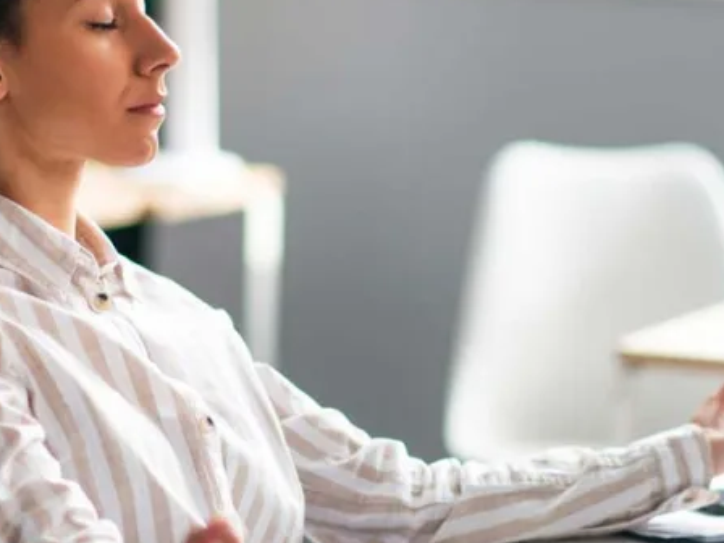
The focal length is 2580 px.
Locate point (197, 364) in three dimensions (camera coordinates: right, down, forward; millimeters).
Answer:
(-116, 65, 1822)

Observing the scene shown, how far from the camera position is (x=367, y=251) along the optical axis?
445cm

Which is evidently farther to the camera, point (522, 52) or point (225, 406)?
point (522, 52)

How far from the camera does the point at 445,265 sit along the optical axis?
14.5ft

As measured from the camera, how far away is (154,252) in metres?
4.57

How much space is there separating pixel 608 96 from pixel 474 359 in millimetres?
736

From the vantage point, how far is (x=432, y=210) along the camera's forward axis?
4.38 m

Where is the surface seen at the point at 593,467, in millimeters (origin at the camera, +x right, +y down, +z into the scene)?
(174, 147, 1937)

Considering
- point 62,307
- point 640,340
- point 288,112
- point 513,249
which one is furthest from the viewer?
point 288,112

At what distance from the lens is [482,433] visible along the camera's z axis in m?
3.62

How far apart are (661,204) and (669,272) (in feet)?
0.32

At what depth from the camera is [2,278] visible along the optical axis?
68.4 inches

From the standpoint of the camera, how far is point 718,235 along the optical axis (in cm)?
365

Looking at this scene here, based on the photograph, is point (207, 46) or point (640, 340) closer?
point (640, 340)

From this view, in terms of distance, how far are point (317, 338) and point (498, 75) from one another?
60 centimetres

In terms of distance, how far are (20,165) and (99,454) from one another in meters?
0.24

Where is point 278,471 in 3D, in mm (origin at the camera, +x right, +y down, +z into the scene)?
(-59, 142, 1844)

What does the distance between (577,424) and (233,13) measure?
1142mm

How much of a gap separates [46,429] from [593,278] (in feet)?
7.00

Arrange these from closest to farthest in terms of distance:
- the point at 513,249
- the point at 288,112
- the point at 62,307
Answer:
the point at 62,307, the point at 513,249, the point at 288,112

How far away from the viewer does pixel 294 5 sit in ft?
14.4

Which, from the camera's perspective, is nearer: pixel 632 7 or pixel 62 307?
pixel 62 307

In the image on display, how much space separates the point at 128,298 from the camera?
1815 mm
